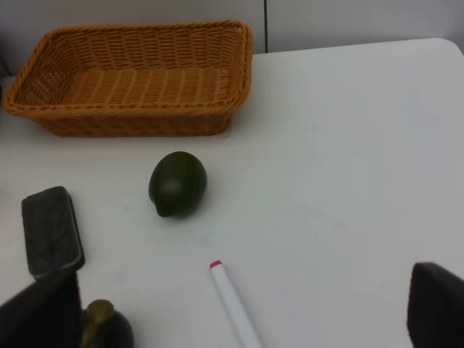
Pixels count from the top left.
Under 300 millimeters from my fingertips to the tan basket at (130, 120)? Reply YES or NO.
NO
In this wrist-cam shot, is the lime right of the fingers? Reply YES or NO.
NO
